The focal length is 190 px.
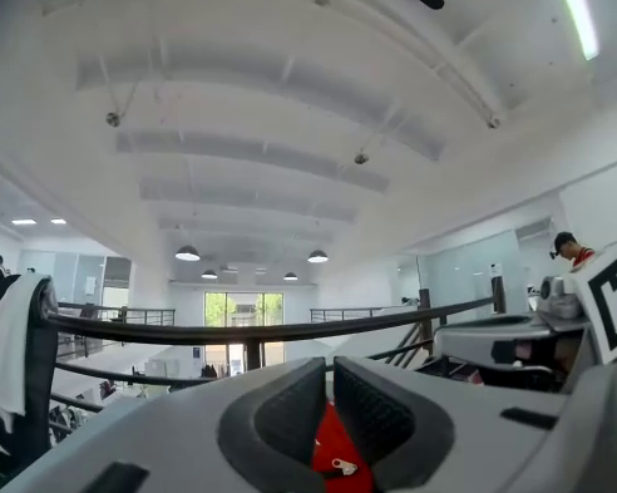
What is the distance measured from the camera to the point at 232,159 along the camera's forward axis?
3175 mm

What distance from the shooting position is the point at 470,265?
3.70m

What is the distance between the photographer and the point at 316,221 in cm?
546.5

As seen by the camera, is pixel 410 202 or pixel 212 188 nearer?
pixel 410 202

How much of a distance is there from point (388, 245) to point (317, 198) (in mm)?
2032

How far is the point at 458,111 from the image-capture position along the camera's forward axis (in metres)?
1.98

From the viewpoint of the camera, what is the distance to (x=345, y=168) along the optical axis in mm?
3620

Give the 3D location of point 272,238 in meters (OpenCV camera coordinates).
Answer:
(-1.116, -0.240, 5.892)

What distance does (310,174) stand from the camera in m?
3.85

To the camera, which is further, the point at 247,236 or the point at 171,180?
the point at 247,236

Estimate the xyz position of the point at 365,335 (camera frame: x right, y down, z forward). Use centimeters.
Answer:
(88.6, 140.2, 269.3)

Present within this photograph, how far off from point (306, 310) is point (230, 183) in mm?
5223

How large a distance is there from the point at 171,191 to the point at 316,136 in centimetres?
351.8

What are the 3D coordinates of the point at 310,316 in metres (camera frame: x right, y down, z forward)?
(0.050, 2.738, 7.062)

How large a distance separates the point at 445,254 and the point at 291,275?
5098mm

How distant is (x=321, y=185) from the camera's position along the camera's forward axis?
13.676 ft

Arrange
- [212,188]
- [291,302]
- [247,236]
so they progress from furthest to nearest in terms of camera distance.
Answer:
[291,302], [247,236], [212,188]

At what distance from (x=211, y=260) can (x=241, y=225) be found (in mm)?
2378

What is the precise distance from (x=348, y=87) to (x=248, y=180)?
268.0 centimetres

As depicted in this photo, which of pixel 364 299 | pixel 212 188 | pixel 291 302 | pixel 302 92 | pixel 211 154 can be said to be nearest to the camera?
pixel 302 92

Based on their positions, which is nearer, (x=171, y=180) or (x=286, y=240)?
(x=171, y=180)

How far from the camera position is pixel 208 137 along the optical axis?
2.85 meters

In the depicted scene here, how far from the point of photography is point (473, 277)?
3607 mm
